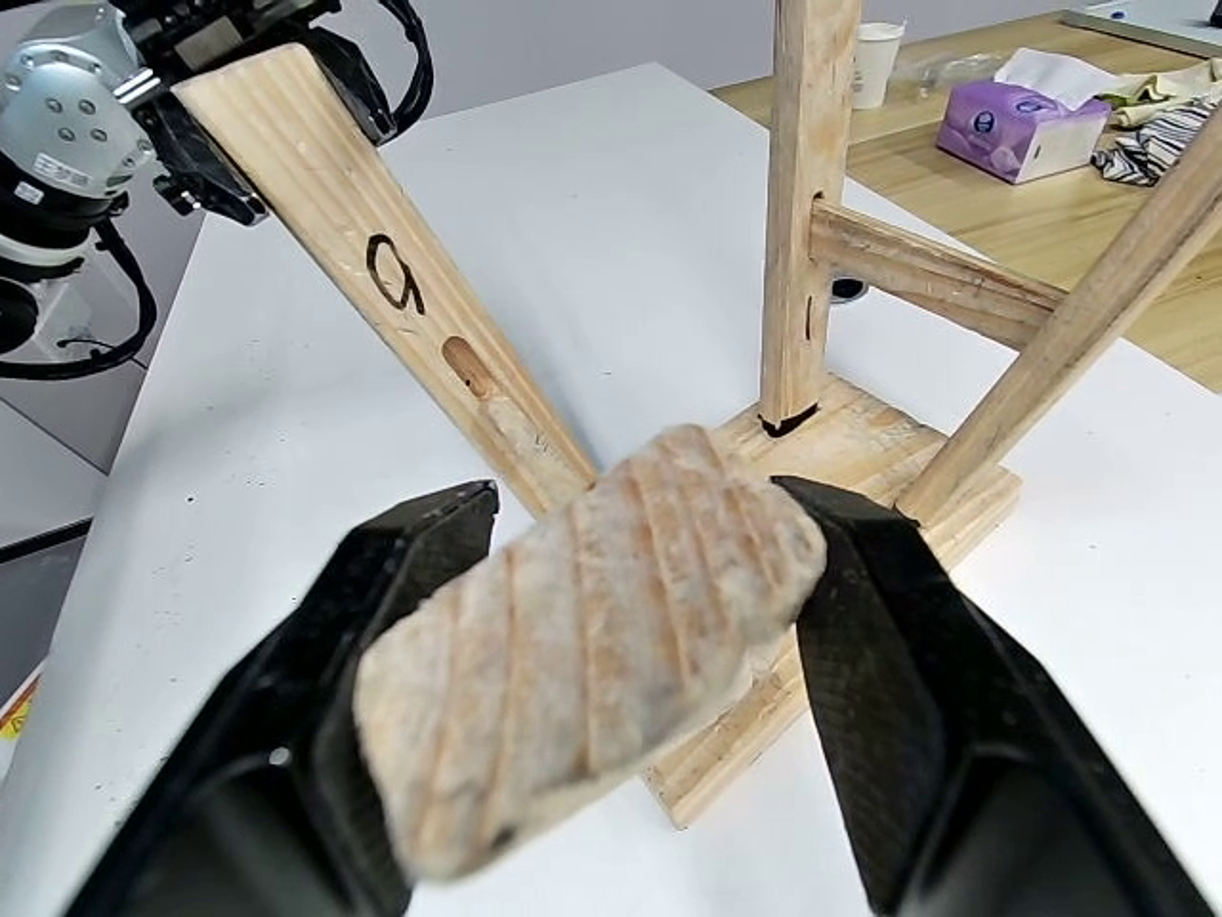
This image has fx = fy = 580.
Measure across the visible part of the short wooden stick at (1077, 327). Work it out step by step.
Actual span ≈ 1.7 cm
Edges: (1056, 310), (1103, 348)
Apparent span = √((1103 − 1056)² + (348 − 310)²) = 60 px
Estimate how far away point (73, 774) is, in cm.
28.0
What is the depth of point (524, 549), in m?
0.071
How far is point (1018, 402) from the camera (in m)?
0.189
